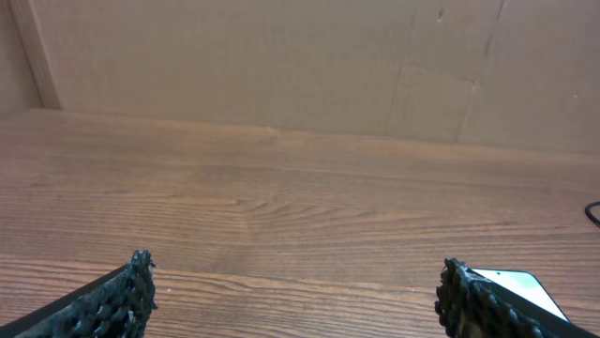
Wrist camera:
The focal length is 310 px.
the phone left or right of hand: Right.
the phone ahead of fingertips along the tool axis: 154 millimeters.
